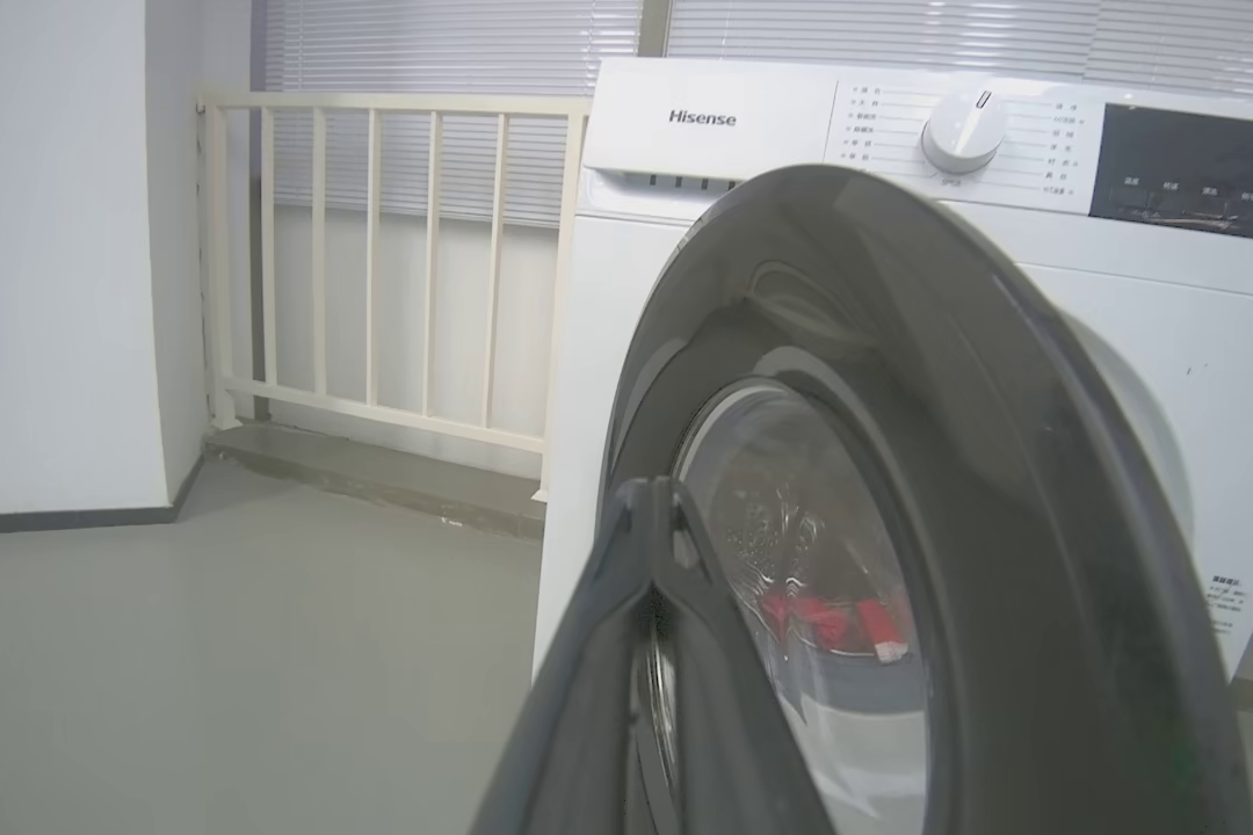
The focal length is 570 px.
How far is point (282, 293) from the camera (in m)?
1.526
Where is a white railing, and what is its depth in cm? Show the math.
Pixel: (219, 102)
Opposite edges: (368, 419), (395, 95)
Size in pixels = sqrt((395 - 368)^2 + (419 - 95)^2) = 325 px
True size ≈ 79.6 cm
Depth = focal length * true size / size in pixels = 570 * 79.6 / 325 = 139.6 cm
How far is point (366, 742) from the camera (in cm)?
80.0
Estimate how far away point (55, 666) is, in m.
0.847
